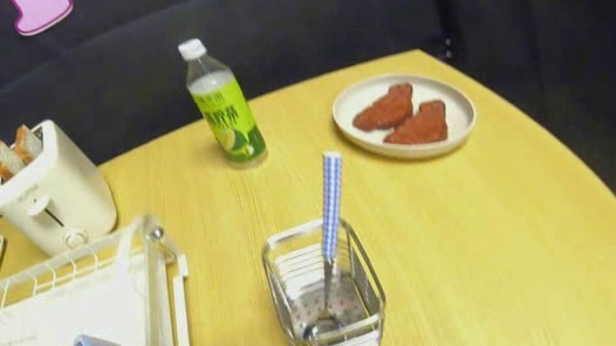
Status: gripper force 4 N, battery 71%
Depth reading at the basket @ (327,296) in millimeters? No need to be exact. about 329 mm
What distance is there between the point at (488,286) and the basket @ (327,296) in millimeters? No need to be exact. about 157 mm
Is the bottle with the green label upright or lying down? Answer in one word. Upright
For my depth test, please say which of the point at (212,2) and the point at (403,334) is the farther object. the point at (212,2)
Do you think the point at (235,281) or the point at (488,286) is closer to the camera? the point at (488,286)
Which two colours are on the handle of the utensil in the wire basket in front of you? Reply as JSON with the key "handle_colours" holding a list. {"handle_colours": ["blue", "white"]}
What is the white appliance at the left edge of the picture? A toaster
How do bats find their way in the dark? Many bats use echolocation, making calls and listening for the echoes.
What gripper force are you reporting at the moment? My gripper force is 4 N.
